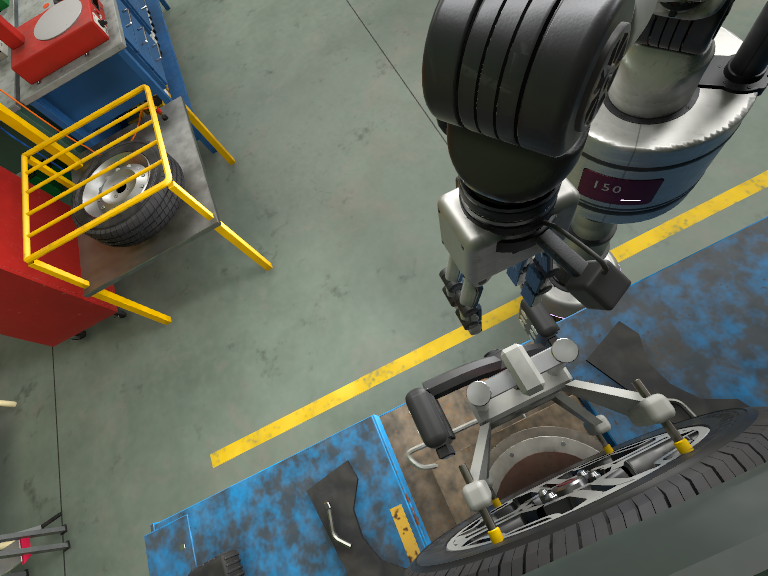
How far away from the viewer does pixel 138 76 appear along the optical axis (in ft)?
8.03

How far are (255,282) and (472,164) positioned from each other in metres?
2.35

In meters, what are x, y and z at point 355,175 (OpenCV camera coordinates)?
(-0.176, -0.693, 2.546)

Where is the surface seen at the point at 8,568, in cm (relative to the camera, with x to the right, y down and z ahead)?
(-176.4, 131.7, 194.0)

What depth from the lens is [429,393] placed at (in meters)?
0.64

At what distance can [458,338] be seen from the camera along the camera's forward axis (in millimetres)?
2021

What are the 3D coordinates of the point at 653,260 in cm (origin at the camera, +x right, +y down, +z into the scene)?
(125.7, -12.8, 192.7)

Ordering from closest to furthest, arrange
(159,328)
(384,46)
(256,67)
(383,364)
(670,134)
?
(670,134) < (383,364) < (159,328) < (384,46) < (256,67)

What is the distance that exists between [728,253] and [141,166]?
2.35m

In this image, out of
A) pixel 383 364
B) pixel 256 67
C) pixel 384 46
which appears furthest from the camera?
pixel 256 67

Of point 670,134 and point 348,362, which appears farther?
point 348,362

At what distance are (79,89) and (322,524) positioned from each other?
2.72m

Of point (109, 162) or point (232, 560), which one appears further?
point (109, 162)

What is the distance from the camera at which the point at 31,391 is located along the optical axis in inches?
101.02

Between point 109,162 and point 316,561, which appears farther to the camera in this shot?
point 109,162

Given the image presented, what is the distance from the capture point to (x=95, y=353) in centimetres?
254.9

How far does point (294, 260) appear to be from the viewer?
243.0cm

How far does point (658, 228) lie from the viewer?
6.474 feet

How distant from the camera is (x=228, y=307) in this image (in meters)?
2.43

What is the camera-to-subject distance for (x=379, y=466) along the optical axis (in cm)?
101.5

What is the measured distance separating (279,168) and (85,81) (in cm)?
114.7

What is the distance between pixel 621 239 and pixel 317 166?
1.79 metres

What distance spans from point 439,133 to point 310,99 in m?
1.01
